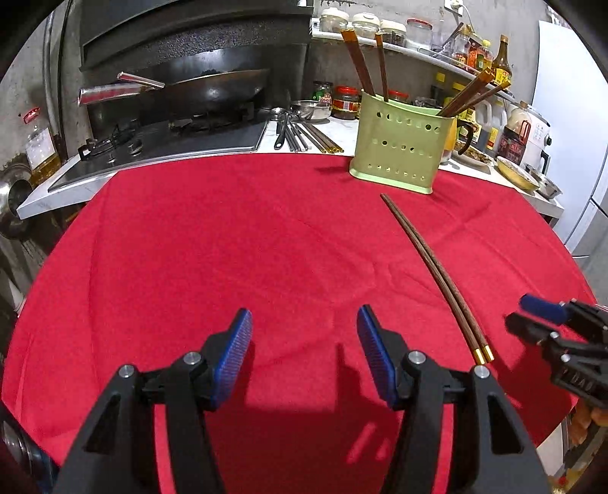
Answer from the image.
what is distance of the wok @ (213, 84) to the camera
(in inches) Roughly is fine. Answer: 14 inches
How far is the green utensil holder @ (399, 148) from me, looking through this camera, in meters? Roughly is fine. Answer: 0.29 meters
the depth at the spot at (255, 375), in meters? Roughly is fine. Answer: 0.14 meters
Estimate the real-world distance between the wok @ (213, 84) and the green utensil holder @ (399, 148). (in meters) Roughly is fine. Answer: 0.39 meters
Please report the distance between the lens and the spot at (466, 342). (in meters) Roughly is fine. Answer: 0.16 meters
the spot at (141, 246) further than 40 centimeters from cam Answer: no
